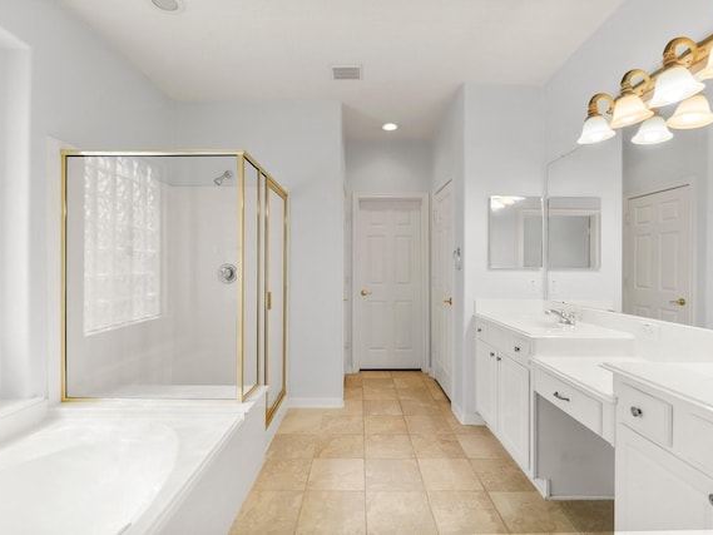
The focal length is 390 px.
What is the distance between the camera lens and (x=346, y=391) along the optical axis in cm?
377

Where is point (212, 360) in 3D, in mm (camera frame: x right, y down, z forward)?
(-823, 531, 2224)

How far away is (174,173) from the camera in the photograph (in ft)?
7.15

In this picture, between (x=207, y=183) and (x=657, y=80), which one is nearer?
(x=657, y=80)

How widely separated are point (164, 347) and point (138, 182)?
0.96m

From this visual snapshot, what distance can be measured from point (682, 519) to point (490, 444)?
5.48 ft

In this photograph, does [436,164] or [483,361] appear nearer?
[483,361]

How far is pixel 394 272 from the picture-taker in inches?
178

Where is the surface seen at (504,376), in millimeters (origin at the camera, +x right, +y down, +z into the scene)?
(913, 673, 2369)

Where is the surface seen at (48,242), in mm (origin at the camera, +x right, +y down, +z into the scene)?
(-1531, -124, 1944)

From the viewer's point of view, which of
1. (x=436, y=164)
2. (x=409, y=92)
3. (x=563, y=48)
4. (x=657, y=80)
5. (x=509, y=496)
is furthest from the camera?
(x=436, y=164)

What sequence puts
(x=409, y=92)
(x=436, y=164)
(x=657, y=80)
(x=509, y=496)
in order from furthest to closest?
(x=436, y=164)
(x=409, y=92)
(x=509, y=496)
(x=657, y=80)

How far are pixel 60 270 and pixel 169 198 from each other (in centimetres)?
64

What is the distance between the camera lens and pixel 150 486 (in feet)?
4.87

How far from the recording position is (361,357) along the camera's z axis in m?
4.54

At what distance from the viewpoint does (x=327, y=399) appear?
10.9 feet

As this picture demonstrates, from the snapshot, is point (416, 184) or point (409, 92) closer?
point (409, 92)

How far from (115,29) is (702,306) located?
130 inches

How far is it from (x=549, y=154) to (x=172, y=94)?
3.01 metres

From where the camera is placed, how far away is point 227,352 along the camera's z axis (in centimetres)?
221

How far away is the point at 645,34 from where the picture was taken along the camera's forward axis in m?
1.94

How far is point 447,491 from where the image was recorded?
2084mm

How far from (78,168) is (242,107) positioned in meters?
1.61
